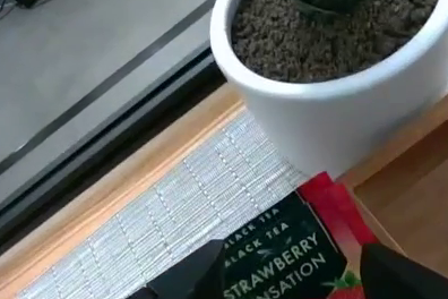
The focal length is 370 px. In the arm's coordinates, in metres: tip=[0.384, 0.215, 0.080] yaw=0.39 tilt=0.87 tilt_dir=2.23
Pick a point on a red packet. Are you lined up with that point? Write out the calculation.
Red packet: at (300, 290)
Going straight down, the gripper lands at: (306, 269)
Offset right in the image ≈ -0.003 m
Offset up in the image ≈ -0.006 m
Image right, in the arm's axes = (cos(yaw), sin(yaw)) = (cos(0.39), sin(0.39)) = (0.925, 0.380)
Image up, in the arm's axes = (-sin(yaw), cos(yaw)) = (-0.380, 0.925)
Move = offset right * image right + offset up * image up = -0.003 * (0.925, 0.380) + (-0.006) * (-0.380, 0.925) = (0.000, -0.007) m
Goal = tip + move = (0.384, 0.215) + (0.000, -0.007) = (0.384, 0.208) m
Distance to move = sqrt(0.000^2 + (-0.007)^2) = 0.007 m
Lined up (within 0.02 m)? 0.007 < 0.02, so yes
